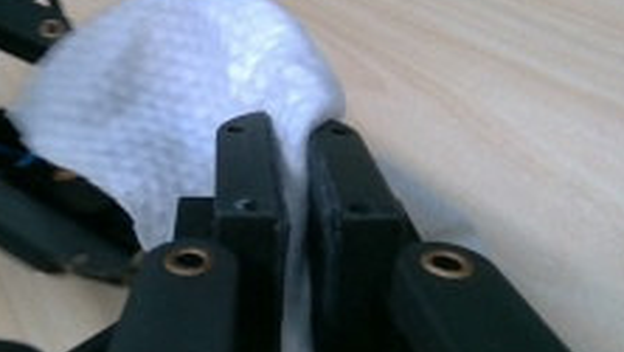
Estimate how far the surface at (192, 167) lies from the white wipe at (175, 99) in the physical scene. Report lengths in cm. About 1.5 centimetres.
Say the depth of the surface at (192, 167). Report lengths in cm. About 12.0 centimetres.
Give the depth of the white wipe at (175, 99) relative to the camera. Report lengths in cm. About 12.4 centimetres.
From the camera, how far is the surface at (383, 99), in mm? About 221 millimetres.
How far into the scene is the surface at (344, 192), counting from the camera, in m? About 0.081 metres.
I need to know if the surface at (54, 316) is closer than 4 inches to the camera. No.
